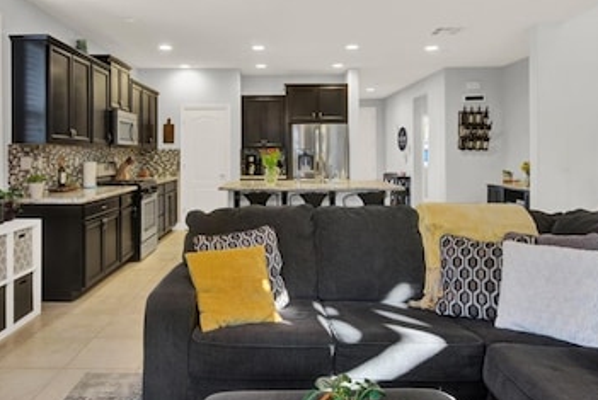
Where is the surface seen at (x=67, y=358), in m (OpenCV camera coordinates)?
(-1.46, 0.99, 3.08)

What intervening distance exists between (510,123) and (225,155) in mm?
4495

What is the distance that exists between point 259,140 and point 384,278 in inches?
229

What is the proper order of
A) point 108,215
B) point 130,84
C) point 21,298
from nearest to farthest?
point 21,298 → point 108,215 → point 130,84

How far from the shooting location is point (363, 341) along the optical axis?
2.25m

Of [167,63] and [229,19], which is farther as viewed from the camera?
[167,63]

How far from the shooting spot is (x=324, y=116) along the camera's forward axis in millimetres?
8251

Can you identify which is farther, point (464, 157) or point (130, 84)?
point (464, 157)

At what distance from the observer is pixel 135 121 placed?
631 cm

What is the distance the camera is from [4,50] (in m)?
3.91

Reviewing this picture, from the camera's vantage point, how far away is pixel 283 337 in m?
2.23

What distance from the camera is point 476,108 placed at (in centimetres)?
797

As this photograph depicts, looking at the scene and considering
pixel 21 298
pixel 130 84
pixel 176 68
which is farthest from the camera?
pixel 176 68

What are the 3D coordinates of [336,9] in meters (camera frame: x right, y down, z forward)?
(0.36, -1.87, 4.67)

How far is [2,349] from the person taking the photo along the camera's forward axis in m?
3.19

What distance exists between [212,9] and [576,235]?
3.62m

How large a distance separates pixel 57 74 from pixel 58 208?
1.23 metres

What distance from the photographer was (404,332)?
90.7 inches

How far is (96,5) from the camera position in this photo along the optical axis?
4.43m

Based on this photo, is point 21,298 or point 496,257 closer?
point 496,257

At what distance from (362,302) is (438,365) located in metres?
0.64

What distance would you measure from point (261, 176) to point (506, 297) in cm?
600

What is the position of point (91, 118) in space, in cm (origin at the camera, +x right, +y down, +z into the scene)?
(-222, -88, 502)
